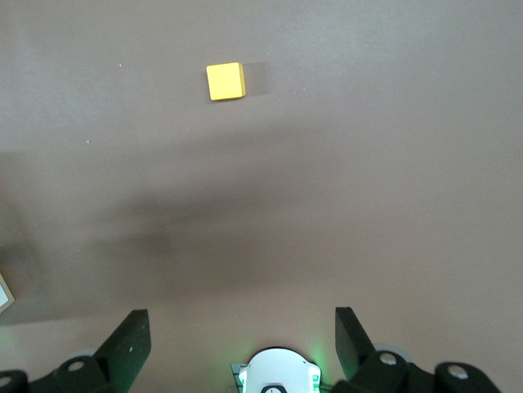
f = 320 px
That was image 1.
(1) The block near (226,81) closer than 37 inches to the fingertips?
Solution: Yes
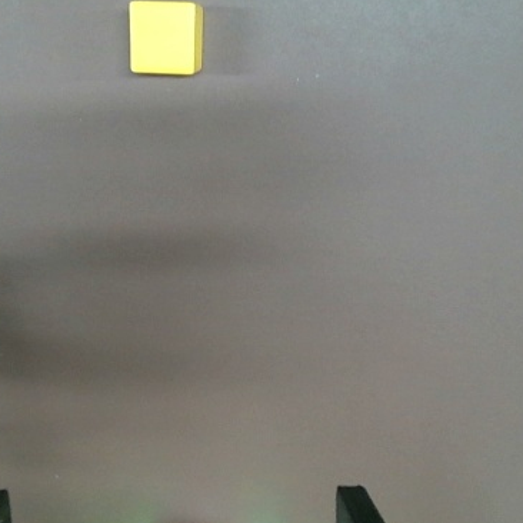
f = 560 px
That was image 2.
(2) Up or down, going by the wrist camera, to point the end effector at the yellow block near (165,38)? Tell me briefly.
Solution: Up in the wrist-cam view.
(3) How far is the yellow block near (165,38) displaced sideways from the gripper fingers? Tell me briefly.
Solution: For the yellow block near (165,38): 0.8 inches to the left.
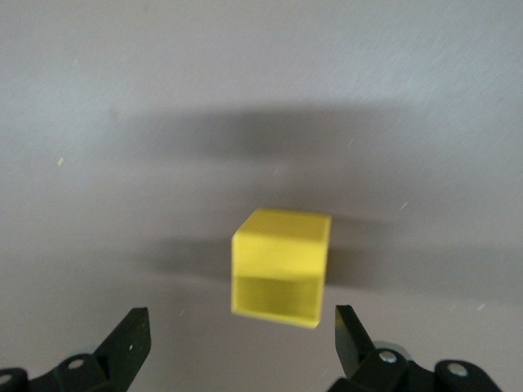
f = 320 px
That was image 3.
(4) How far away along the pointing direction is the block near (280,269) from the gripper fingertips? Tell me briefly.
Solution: Around 0.5 inches to go.
